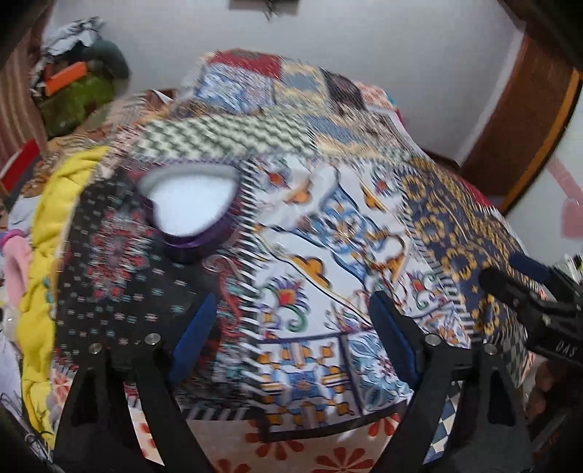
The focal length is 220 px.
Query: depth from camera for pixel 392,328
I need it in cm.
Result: Approx. 8.1 cm
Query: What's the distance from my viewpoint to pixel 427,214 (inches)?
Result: Approx. 10.3 in
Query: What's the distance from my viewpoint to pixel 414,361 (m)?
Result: Approx. 0.061 m
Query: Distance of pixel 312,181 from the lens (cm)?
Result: Approx. 24.3 cm
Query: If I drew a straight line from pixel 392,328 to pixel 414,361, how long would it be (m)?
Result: Approx. 0.021 m
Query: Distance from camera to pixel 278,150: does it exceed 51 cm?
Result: No
